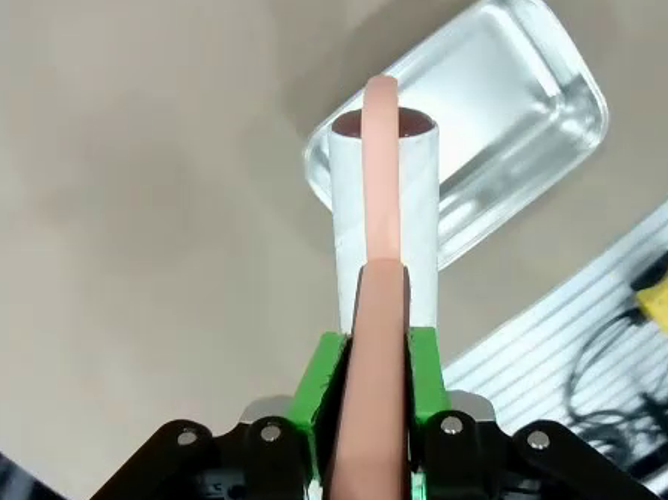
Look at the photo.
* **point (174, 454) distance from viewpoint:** 102 mm
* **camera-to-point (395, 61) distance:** 356 mm
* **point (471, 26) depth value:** 344 mm
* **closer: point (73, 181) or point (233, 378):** Point (73, 181)
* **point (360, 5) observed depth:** 338 mm
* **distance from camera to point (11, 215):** 399 mm
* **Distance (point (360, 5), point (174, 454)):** 317 mm
